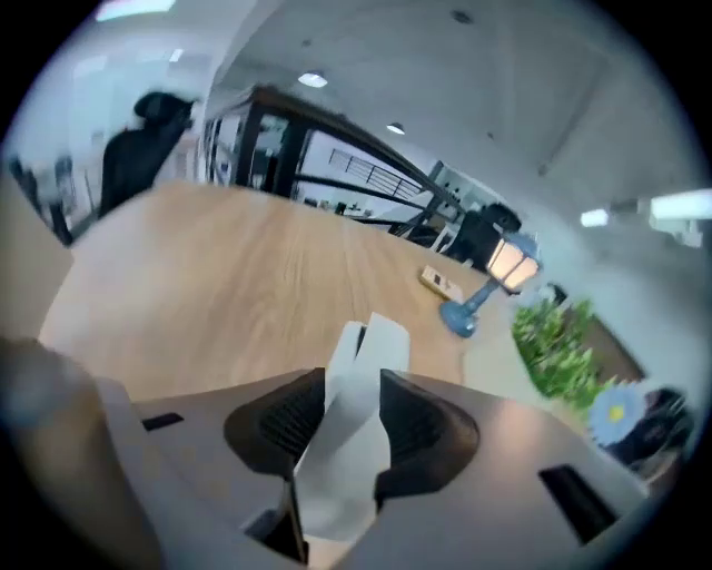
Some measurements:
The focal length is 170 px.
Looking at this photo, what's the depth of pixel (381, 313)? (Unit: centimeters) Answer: 21.8 centimeters.
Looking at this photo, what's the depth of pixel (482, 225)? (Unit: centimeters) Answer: 105.9 centimeters.
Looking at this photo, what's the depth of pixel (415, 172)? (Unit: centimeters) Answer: 88.0 centimeters.
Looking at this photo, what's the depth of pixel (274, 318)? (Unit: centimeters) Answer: 15.4 centimeters.
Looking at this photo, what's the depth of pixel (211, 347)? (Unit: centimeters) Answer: 11.0 centimeters.
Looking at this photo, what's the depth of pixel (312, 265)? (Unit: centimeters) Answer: 23.4 centimeters.
